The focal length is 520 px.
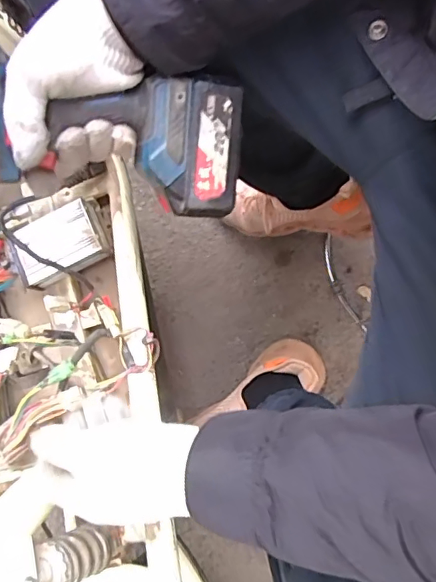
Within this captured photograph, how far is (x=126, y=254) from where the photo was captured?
59.1 centimetres

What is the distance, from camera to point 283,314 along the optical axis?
84.3 cm

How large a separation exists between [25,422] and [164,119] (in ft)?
1.067

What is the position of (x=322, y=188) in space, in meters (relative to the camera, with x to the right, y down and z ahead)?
(0.135, -0.133, 0.674)

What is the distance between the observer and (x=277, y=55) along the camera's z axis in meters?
0.413

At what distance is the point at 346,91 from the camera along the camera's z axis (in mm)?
399

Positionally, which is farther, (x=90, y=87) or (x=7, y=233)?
(x=7, y=233)

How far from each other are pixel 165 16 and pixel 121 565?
526mm

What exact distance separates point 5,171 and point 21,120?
0.147ft

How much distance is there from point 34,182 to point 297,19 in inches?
9.61

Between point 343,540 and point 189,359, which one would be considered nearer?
point 343,540

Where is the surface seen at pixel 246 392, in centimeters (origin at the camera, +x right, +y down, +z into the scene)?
(3.8, 14.0, 72.3)

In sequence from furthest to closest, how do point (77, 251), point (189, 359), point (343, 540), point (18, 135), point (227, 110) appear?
point (189, 359) > point (77, 251) > point (227, 110) > point (18, 135) > point (343, 540)

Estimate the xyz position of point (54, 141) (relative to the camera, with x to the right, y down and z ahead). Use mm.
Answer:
(-126, -115, 394)

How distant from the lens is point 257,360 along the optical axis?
815 mm

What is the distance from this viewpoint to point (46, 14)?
37.3 cm

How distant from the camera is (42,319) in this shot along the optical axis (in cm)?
64.4

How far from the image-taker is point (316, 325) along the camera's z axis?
840 millimetres

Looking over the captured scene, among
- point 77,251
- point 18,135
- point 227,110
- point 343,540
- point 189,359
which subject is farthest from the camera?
point 189,359

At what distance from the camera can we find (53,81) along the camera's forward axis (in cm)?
36.8

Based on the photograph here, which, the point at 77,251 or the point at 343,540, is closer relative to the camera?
the point at 343,540

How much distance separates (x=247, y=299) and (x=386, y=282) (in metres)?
0.456

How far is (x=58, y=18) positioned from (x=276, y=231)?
49.6cm
